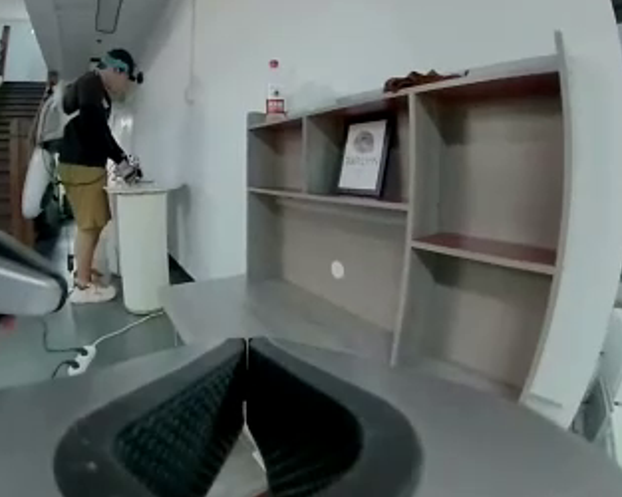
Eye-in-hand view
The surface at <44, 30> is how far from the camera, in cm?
185
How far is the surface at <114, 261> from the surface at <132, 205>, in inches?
34
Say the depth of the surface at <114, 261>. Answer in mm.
2043
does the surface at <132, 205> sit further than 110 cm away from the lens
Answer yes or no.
yes
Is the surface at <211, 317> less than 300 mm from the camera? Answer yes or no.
no
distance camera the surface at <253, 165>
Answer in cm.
100
